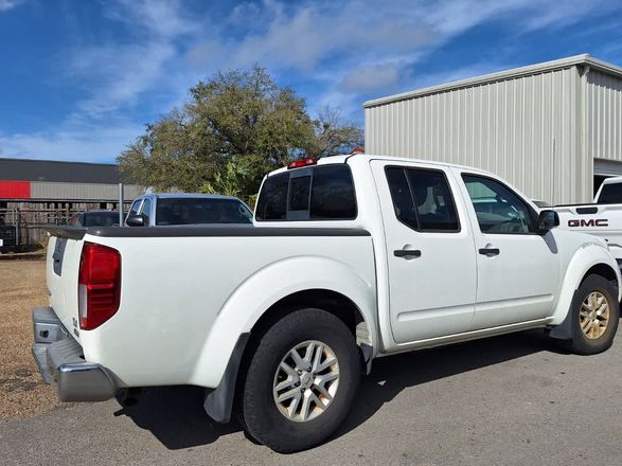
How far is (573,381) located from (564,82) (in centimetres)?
938

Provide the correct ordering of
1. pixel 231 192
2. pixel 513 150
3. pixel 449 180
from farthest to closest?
pixel 231 192 → pixel 513 150 → pixel 449 180

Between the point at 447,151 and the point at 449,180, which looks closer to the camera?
the point at 449,180

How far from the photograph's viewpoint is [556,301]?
18.0ft

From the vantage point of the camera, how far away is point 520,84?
13.4 meters

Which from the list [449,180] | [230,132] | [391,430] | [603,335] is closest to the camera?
[391,430]

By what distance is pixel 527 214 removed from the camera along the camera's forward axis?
17.4ft

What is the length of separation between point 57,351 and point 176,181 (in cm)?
2396

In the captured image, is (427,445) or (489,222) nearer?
(427,445)

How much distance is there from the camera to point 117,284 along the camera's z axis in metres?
3.08

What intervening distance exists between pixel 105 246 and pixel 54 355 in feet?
2.69

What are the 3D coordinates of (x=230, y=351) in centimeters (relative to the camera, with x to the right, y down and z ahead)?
(-48, 70, 336)

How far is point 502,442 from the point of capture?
12.5ft

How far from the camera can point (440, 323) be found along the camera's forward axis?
14.6 ft

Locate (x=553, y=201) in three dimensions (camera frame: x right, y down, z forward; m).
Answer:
(5.55, -0.72, 12.85)

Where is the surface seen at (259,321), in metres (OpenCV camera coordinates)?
(-0.33, 0.56, 3.61)

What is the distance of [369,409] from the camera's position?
444cm

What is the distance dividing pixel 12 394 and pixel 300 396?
2755 mm

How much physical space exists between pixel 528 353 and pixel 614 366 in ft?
2.75

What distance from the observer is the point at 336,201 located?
4552 millimetres

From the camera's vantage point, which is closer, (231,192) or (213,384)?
(213,384)

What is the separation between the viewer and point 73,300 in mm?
3340

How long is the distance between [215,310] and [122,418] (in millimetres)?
1600
